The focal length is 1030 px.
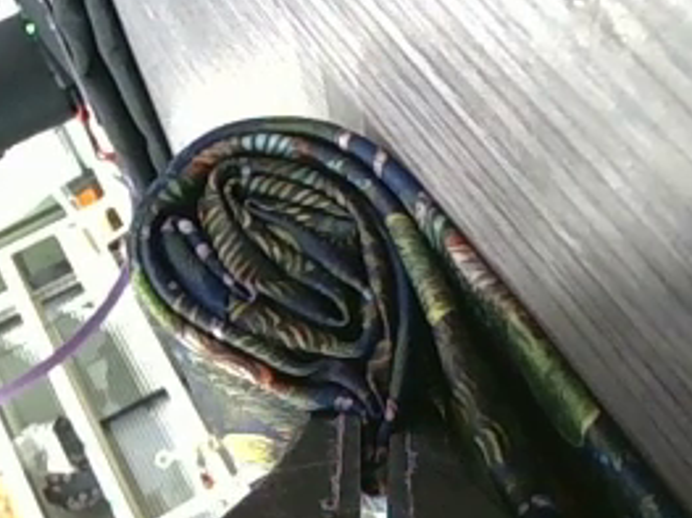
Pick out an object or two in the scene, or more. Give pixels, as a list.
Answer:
- dark patterned tie [274, 251]

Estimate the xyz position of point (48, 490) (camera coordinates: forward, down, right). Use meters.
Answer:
(3.424, 0.764, -0.974)

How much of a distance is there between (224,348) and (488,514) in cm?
5.3

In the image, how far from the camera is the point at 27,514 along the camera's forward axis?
329.4 cm

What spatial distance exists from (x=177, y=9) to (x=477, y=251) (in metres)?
0.130

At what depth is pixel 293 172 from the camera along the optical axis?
144mm

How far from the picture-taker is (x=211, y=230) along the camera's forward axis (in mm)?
144

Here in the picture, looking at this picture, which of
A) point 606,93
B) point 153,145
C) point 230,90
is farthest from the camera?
point 153,145

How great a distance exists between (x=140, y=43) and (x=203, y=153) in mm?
178

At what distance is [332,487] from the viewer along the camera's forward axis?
10.3 centimetres

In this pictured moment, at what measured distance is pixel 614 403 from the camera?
0.106 m

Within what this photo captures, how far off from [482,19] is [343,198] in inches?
1.98

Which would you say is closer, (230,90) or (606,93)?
(606,93)

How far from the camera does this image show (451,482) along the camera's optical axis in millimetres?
105

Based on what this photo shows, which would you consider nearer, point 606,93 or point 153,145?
point 606,93

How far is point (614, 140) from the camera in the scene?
0.261 feet

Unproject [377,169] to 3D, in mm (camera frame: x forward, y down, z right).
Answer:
(136, -12, 4)

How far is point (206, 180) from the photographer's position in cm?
14.8
